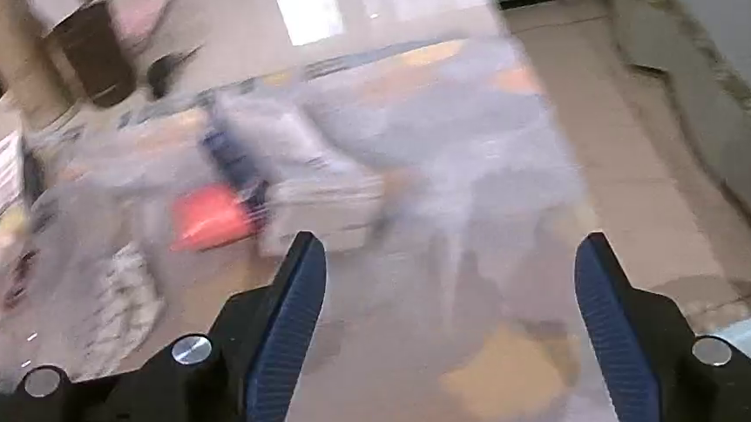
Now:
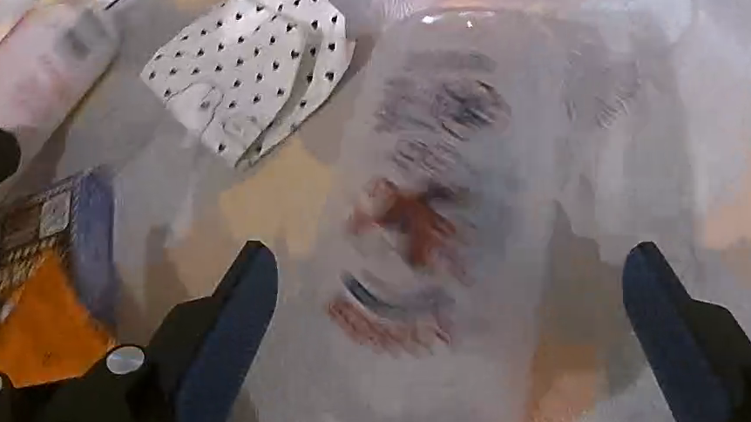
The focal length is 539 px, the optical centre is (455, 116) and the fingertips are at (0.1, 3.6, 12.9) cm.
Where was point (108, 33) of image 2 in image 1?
[24, 262]
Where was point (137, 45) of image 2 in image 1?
[40, 278]
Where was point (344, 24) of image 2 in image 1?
[156, 287]
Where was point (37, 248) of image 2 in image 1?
out of view
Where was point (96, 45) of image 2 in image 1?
[15, 271]
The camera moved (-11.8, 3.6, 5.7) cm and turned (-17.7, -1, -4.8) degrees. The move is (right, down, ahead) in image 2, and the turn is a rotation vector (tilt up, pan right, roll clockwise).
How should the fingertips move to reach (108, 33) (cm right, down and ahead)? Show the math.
Same point in image 1: (24, 262)
Lens distortion: too large to triangulate
Depth ≈ 21.6 cm
Right of the camera ≈ -16.6 cm
Down from the camera ≈ -4.0 cm
Offset = (right, down, depth) − fingertips = (-16.6, -4.0, 21.6) − (0.1, 3.6, 12.9) = (-16.7, -7.6, 8.7) cm
Is that point where the fingertips would close? no
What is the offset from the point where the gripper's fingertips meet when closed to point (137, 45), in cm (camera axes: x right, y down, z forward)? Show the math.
Same point in image 1: (40, 278)
Lens distortion: too large to triangulate
Depth ≈ 23.4 cm
Right of the camera ≈ -15.9 cm
Down from the camera ≈ -3.5 cm
Offset = (right, down, depth) − fingertips = (-15.9, -3.5, 23.4) − (0.1, 3.6, 12.9) = (-16.0, -7.1, 10.5) cm
Is that point where the fingertips would close? no
